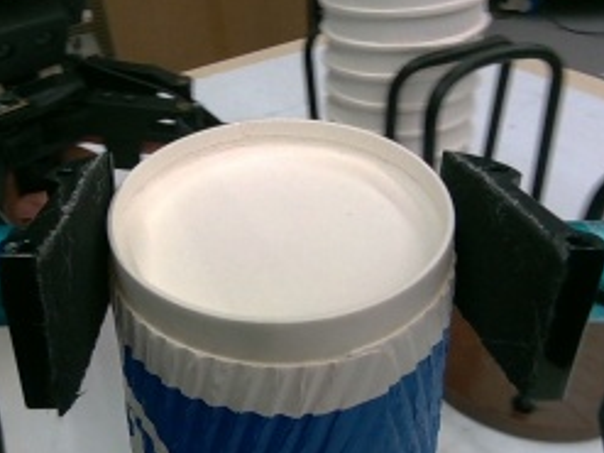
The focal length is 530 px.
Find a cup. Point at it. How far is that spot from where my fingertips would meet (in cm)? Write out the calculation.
Where the fingertips would meet: pixel (276, 250), depth ≈ 11.2 cm
Cup: pixel (284, 295), depth ≈ 7.8 cm
Ahead = object depth − fingertip depth = 7.8 − 11.2 = -3.4 cm
Right of the fingertips ≈ -0.1 cm
Down from the fingertips ≈ 0.5 cm
Total distance = √(ahead² + right² + down²) = √((-3.4)² + (-0.1)² + 0.5²) = 3.4 cm
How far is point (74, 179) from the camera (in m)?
0.089
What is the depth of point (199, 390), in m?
0.077
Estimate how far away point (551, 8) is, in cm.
255.3
